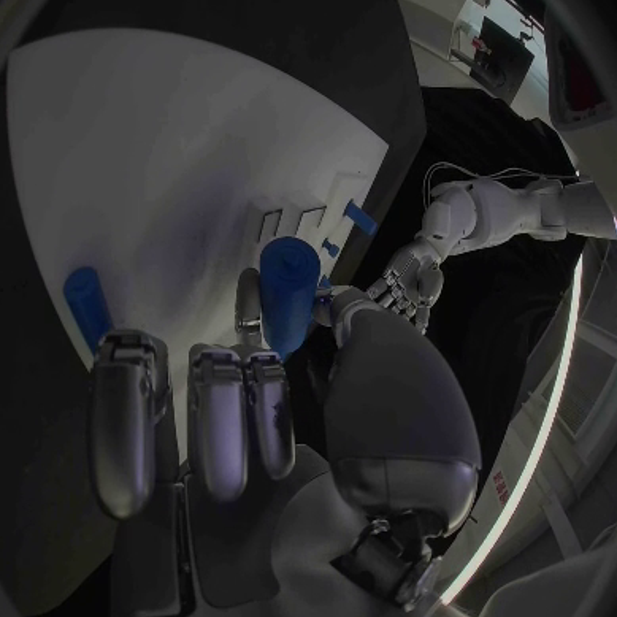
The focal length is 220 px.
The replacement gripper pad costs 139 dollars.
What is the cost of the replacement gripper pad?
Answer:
139 dollars
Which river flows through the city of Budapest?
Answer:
The Danube flows through Budapest.
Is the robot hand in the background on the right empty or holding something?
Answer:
It looks empty
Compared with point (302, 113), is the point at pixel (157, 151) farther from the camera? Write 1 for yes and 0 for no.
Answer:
0
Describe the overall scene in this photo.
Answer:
A wrist camera looks past a robot's metallic fingers toward a pale tabletop with several blue cylindrical pieces on or above it. Another robotic arm and hand reach in from the right against dark fabric. A bright curved strip of light runs along the lower right.
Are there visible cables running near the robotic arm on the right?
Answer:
Yes, there are
